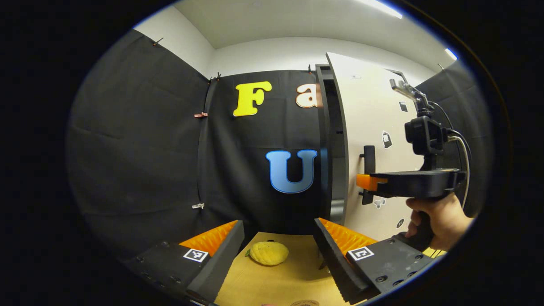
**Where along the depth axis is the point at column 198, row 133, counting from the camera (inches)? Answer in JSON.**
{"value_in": 34.3}

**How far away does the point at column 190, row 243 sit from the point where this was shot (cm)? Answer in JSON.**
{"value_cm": 8.0}

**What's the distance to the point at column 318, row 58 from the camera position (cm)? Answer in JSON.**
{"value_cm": 93.0}

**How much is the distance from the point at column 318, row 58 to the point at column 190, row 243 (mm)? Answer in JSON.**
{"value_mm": 1391}

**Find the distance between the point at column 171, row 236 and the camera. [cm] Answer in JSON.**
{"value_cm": 49.7}

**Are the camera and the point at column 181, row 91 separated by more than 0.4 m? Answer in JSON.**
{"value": true}

